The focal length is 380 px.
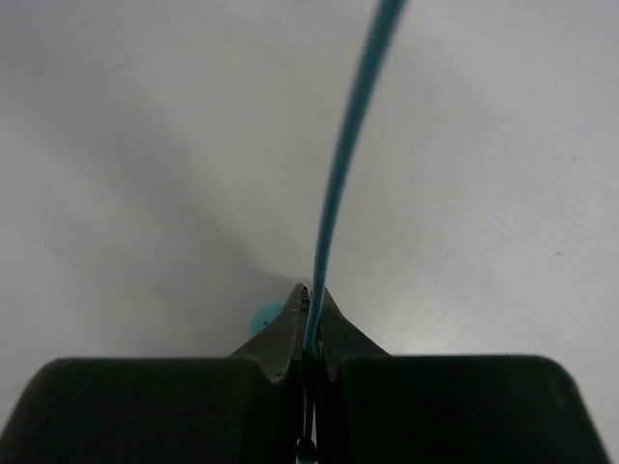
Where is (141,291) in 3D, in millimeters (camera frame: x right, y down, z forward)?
(-71, 23, 155)

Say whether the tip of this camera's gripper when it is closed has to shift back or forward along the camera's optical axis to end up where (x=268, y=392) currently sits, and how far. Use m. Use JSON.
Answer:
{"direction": "back", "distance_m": 0.106}

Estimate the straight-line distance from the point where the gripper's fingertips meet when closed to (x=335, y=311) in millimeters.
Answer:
38

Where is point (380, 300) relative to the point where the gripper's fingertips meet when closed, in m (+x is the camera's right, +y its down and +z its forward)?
(0.030, 0.004, 0.011)

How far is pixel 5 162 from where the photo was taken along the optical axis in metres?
0.16

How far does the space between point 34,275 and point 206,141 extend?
0.295ft

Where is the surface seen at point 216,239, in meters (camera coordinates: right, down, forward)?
(-0.041, 0.002, 0.160)

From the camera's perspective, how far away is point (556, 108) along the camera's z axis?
0.578 feet

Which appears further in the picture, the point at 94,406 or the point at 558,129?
the point at 558,129

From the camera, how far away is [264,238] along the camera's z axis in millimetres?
161

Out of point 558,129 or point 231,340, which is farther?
point 558,129

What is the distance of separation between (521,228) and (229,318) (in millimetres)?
132

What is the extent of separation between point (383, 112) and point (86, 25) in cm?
14.1

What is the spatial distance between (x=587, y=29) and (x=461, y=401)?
0.736 ft

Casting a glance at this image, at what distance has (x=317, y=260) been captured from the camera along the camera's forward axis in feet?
0.52

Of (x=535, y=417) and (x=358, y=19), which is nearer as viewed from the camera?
(x=535, y=417)

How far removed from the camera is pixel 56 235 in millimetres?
157

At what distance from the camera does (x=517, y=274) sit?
16.4 cm

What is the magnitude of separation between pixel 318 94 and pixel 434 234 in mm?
81

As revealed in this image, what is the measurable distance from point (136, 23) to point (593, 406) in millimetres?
260

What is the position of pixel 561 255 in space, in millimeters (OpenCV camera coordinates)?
(109, 9, 166)

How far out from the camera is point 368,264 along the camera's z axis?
161mm

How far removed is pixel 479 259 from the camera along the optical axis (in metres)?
0.16

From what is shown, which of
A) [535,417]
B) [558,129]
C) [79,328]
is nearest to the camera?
[535,417]

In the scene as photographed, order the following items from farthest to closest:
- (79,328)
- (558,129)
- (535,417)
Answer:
1. (558,129)
2. (79,328)
3. (535,417)

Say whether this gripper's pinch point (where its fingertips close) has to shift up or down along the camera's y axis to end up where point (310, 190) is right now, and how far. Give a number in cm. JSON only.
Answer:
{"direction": "up", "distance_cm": 4.2}

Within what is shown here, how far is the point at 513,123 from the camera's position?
17.4 centimetres
